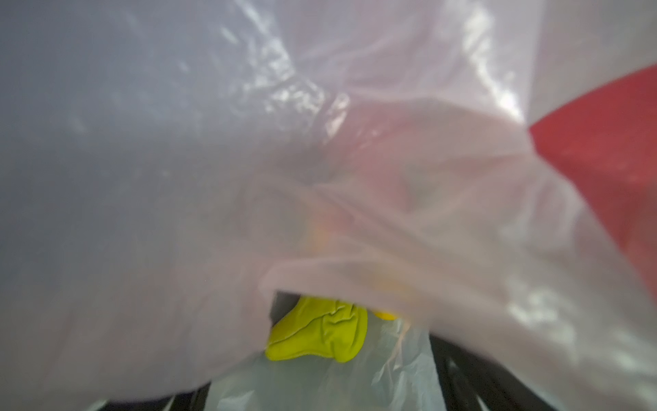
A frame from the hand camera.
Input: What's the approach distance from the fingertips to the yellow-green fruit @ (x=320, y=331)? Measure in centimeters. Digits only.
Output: 5.8
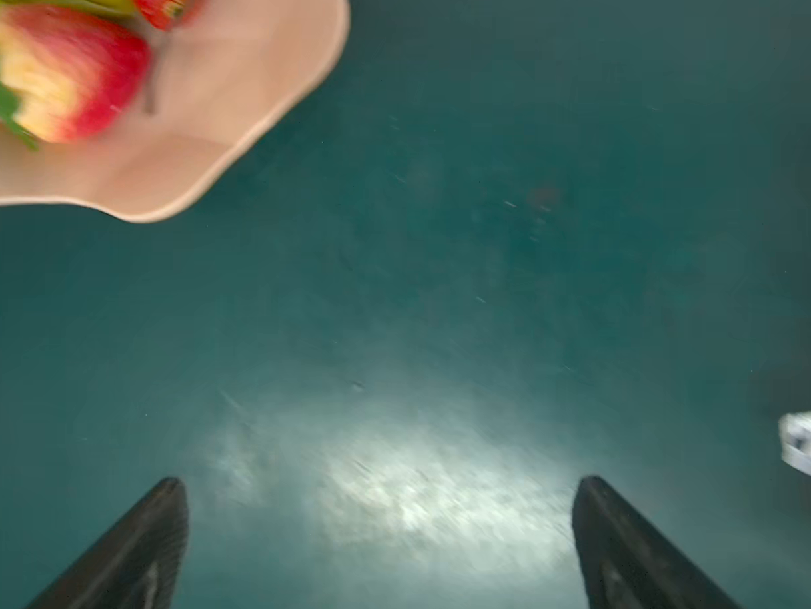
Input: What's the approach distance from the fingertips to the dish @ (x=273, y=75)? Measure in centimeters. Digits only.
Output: 16.9
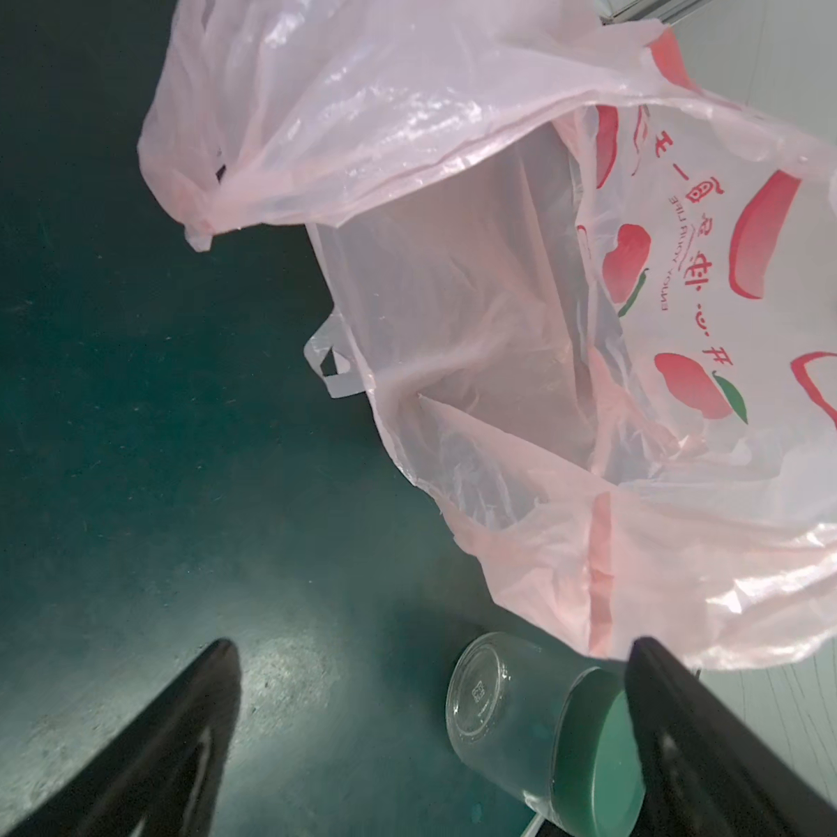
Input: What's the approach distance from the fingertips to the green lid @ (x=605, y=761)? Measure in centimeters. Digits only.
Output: 8.7
